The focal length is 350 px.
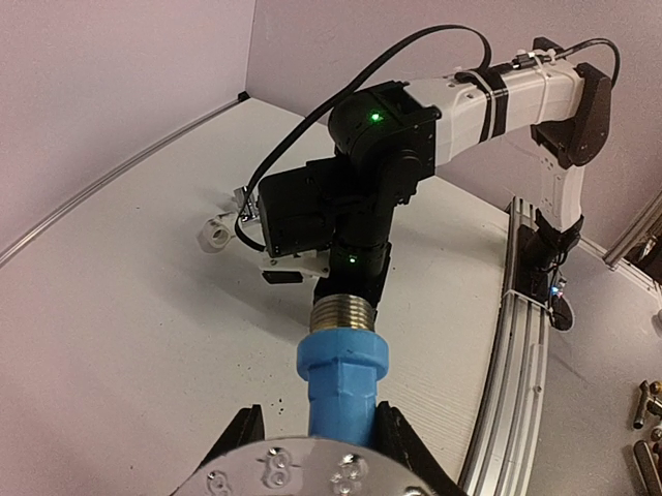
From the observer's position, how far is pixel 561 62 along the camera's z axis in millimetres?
268

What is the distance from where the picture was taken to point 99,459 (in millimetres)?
278

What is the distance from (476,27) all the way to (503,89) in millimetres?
451

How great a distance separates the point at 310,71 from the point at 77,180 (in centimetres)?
57.2

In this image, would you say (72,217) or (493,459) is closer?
(493,459)

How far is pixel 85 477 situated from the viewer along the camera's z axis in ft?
0.846

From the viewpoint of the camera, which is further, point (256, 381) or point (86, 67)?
point (86, 67)

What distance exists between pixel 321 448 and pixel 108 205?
593mm

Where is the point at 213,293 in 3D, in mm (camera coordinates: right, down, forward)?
(-146, 70, 455)

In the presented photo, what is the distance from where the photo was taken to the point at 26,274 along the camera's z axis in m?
0.398

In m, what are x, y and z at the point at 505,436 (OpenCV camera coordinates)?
(0.240, 0.255, 0.370)

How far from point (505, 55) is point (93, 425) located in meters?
0.883

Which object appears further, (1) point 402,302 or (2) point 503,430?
(1) point 402,302

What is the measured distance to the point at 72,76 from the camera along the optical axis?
42.2 cm

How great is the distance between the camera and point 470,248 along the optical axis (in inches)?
24.36

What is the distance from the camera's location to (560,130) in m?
0.312

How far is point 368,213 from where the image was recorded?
0.283 meters
